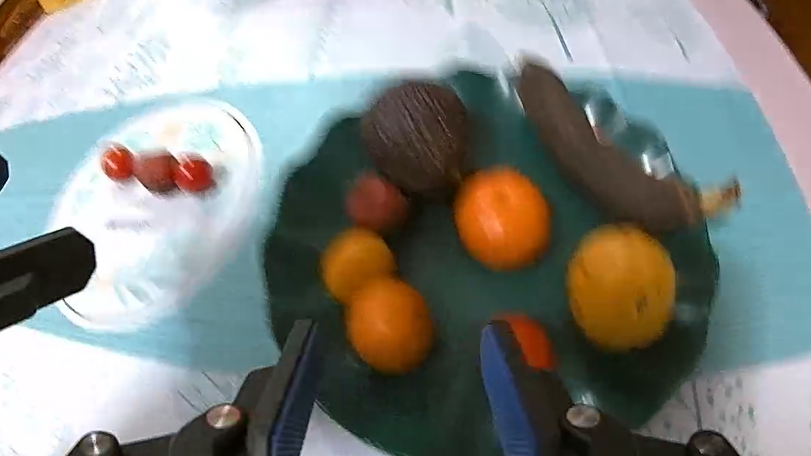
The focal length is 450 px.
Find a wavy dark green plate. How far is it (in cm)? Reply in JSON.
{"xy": [429, 415], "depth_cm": 18.1}
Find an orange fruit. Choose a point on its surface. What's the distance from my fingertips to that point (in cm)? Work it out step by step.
Where the fingertips would meet: pixel (405, 337), depth: about 12.9 cm
Orange fruit: pixel (502, 211), depth: about 20.2 cm
Ahead = object depth - fingertip depth = 20.2 - 12.9 = 7.3 cm
Right of the fingertips: about 4.5 cm
Down from the fingertips: about -3.8 cm
Total distance = sqrt(ahead^2 + right^2 + down^2) = sqrt(7.3^2 + 4.5^2 + (-3.8)^2) = 9.4 cm
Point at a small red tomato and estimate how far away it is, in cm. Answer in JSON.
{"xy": [194, 172], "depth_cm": 27.2}
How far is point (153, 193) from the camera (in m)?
0.290
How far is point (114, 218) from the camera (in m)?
0.282
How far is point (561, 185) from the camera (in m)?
0.247
